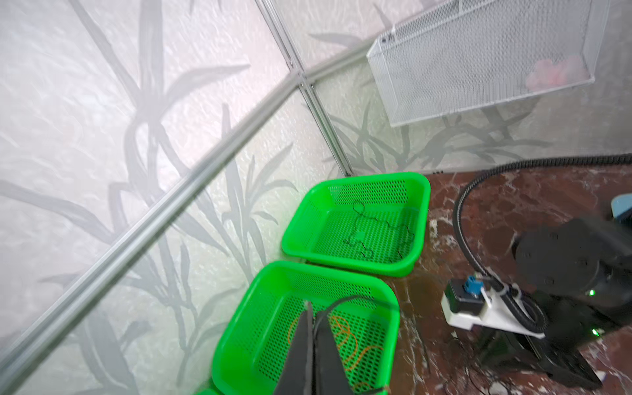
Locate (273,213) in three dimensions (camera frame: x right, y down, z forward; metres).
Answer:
(-0.122, 0.046, 0.642)

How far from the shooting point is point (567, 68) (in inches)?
14.64

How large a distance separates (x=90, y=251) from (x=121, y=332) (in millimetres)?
143

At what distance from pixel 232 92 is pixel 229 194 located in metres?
0.234

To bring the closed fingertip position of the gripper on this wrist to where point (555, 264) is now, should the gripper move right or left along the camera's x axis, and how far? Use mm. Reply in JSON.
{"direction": "right", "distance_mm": 216}

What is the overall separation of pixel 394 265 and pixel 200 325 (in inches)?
16.92

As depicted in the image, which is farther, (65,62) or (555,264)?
(65,62)

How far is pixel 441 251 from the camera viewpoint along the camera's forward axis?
496 millimetres

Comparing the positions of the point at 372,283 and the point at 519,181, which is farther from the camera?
the point at 519,181

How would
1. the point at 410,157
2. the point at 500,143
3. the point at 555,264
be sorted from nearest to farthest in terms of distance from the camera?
the point at 555,264, the point at 500,143, the point at 410,157

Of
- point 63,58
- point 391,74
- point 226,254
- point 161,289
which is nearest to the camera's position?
point 63,58

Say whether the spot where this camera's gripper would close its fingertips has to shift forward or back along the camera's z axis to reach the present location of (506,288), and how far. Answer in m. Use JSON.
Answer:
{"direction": "forward", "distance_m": 0.152}

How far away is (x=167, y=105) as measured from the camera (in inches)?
17.37

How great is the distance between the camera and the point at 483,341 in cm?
30.5

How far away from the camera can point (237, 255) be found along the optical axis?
0.555 meters

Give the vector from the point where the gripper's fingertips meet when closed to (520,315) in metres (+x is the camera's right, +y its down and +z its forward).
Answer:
(0.222, 0.069, 0.143)

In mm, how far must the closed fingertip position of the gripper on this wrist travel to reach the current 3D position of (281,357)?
512

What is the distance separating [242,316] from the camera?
532mm

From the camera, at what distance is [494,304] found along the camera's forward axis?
252 mm

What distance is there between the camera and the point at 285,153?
2.230 ft

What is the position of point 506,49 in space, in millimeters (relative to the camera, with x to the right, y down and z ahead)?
(336, -241, 387)

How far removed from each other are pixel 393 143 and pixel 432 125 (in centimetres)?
12.9

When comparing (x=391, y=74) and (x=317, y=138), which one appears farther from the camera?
(x=317, y=138)

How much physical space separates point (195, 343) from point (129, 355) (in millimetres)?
115

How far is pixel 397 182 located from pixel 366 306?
0.993 feet

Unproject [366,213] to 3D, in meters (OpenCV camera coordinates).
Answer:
(0.157, 0.049, 0.674)

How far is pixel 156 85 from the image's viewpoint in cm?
42.7
